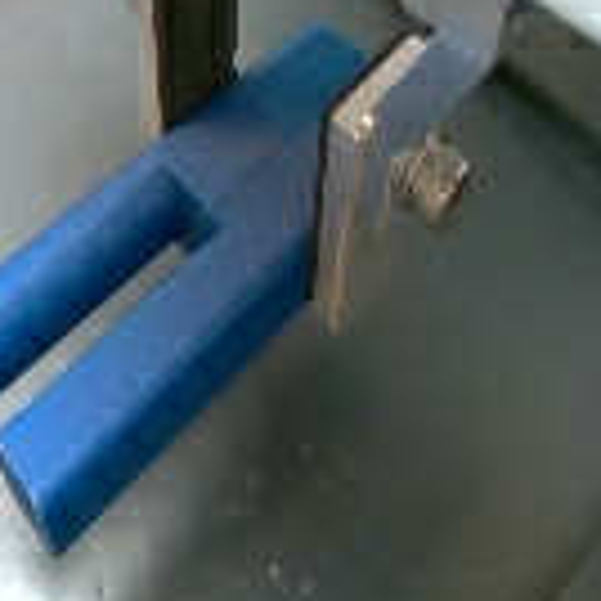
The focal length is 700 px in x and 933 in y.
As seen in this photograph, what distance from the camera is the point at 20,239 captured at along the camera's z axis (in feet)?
0.600

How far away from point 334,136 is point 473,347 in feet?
0.275

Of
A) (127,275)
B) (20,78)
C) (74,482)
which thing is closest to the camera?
(74,482)

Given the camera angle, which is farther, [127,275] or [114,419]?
[127,275]

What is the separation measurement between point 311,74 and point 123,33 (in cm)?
10.2

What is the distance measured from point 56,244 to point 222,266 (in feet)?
0.105

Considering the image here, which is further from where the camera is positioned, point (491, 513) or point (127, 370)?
point (491, 513)

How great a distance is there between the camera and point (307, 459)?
0.162 meters

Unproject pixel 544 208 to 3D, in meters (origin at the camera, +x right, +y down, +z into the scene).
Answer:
(0.068, -0.019, 0.204)

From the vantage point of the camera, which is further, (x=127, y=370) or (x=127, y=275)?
(x=127, y=275)

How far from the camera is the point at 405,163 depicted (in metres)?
0.115

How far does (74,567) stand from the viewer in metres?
0.145

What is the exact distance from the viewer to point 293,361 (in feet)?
0.572

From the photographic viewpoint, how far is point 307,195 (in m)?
0.133

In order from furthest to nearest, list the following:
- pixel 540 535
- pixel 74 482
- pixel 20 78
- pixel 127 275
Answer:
pixel 20 78 → pixel 540 535 → pixel 127 275 → pixel 74 482

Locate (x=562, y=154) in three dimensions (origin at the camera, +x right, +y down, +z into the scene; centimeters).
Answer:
(7.7, -3.2, 21.6)

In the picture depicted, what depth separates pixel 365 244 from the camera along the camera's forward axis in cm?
12.3

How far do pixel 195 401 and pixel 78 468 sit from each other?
0.073 ft

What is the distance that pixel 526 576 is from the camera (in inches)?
6.03

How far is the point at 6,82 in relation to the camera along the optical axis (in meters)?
0.215

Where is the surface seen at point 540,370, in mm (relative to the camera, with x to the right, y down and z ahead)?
(59, 13, 178)

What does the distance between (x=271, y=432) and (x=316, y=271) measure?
47 mm
